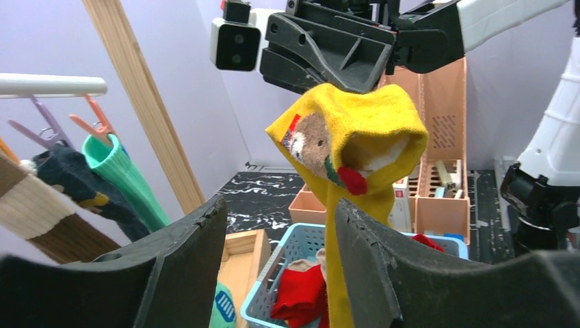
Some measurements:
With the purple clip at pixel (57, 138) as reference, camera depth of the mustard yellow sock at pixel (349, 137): closer.
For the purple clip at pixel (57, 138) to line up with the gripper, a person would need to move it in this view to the right.
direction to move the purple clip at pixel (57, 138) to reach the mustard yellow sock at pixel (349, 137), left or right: right
